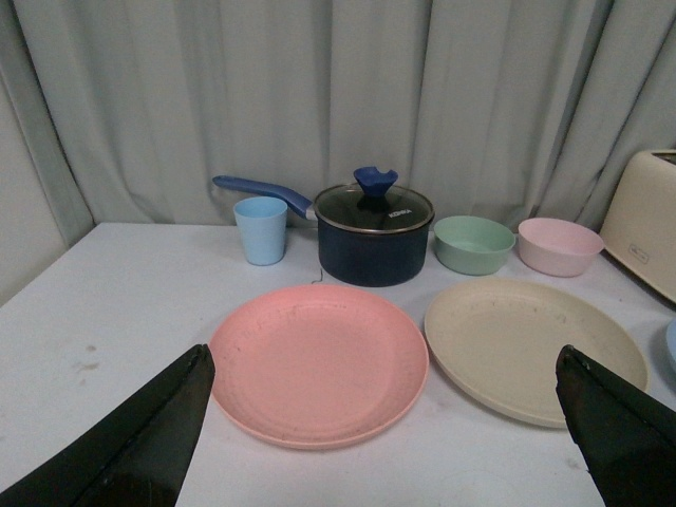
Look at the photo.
The gripper is lined up with the beige plate at [533, 350] once it moves 21.1 cm to the right and 25.3 cm down.
The Euclidean distance from the gripper fingertips to the shallow round matte pink plate at [318, 364] is 36.1 cm.
Measured along the approach axis, the fingertips are short of the beige plate at [533, 350] by 27.8 cm.
